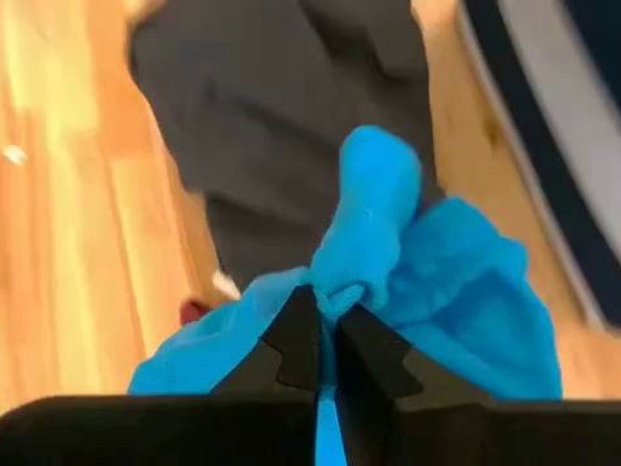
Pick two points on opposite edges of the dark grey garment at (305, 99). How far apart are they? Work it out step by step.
Real span ≈ 23.0 cm
Edges: (176, 161), (422, 45)
Span in pixels = √((422 − 176)² + (161 − 45)²) = 272 px
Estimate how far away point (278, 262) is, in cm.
30.0
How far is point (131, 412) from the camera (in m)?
0.035
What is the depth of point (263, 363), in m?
0.067
